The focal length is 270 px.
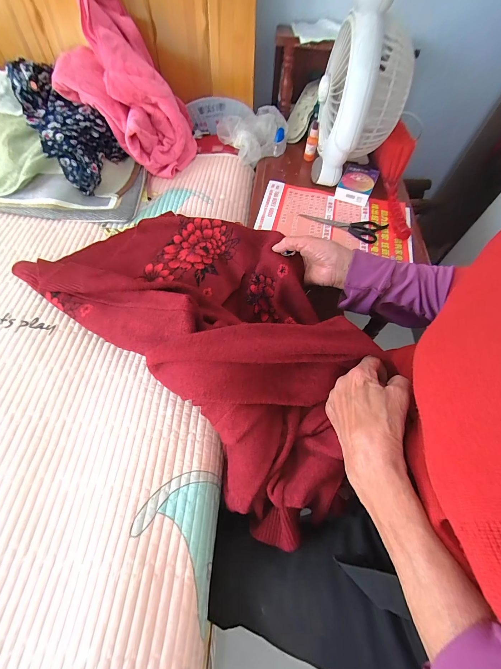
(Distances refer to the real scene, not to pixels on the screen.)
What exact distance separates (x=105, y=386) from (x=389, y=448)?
0.348 m

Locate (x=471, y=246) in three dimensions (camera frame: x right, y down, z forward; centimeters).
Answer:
(64.9, -25.7, 77.3)

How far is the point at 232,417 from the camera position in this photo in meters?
0.296

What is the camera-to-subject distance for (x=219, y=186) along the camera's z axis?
562 millimetres

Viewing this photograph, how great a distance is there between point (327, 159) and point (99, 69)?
470mm

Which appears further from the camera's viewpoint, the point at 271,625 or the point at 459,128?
the point at 459,128

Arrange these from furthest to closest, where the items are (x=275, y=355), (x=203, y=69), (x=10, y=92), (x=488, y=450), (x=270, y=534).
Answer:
1. (x=203, y=69)
2. (x=10, y=92)
3. (x=270, y=534)
4. (x=275, y=355)
5. (x=488, y=450)

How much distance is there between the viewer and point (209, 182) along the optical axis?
1.865 ft

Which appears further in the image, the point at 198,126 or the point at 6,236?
the point at 198,126

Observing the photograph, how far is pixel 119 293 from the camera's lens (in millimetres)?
392

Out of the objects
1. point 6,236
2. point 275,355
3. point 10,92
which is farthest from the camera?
point 10,92

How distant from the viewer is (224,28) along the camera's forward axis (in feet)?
1.827

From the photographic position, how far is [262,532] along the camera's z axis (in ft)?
1.073

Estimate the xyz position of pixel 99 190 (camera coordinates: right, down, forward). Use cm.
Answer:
(-29.6, -28.4, 54.0)

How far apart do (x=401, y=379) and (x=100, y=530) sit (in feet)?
1.167

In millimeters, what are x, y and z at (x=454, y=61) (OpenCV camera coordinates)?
(475, -635, 606)

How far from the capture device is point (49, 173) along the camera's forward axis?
517 mm

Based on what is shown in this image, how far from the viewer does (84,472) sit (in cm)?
33.0

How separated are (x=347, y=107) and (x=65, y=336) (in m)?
0.584

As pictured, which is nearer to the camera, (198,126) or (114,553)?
(114,553)

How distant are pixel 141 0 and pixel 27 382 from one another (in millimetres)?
774

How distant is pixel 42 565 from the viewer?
293 mm

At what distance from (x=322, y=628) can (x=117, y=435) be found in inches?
11.53
